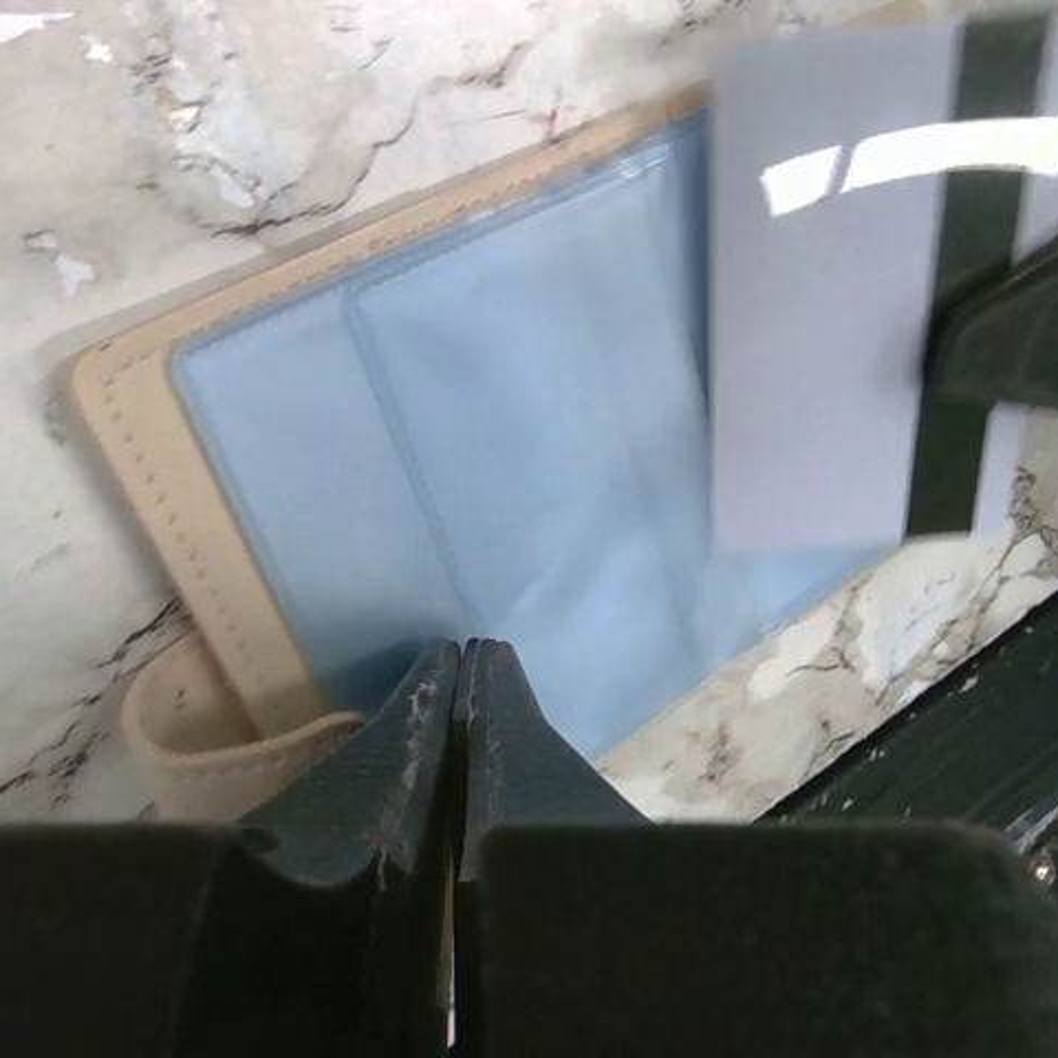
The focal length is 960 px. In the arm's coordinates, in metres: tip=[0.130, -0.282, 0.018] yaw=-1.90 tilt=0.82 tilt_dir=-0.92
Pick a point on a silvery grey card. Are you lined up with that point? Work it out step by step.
Silvery grey card: at (893, 155)
Where the gripper would land, going straight down: (443, 644)
Error right in the picture ≈ 0.066 m
Error up in the picture ≈ 0.077 m
Picture right, in the arm's axes = (cos(yaw), sin(yaw)) = (cos(-1.90), sin(-1.90)) = (-0.323, -0.946)
Picture up, in the arm's axes = (-sin(yaw), cos(yaw)) = (0.946, -0.323)
Move = error right * picture right + error up * picture up = 0.066 * (-0.323, -0.946) + 0.077 * (0.946, -0.323) = (0.052, -0.087) m
Target = tip + move = (0.130, -0.282) + (0.052, -0.087) = (0.182, -0.369) m
Distance to move = sqrt(0.052^2 + (-0.087)^2) = 0.101 m
Lined up (within 0.02 m)? 0.101 >= 0.02, so no
